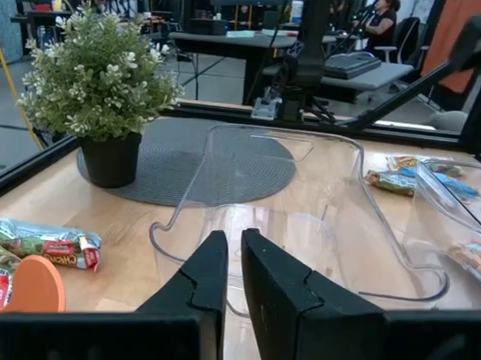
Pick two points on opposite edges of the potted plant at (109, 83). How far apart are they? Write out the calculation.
True size ≈ 14.6 cm
Edge pixels: (60, 132), (150, 44)
Apparent size = √((150 - 60)² + (132 - 44)²) = 126 px
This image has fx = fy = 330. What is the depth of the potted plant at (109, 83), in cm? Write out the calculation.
Distance = focal length × true size / apparent size = 330 × 14.6 / 126 = 38.2 cm
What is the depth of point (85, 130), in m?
0.350
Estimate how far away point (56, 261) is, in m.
0.320
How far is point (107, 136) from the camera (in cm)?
39.1
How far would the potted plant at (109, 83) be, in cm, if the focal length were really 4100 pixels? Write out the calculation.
Distance = focal length × true size / apparent size = 4100 × 14.6 / 126 = 475.1 cm
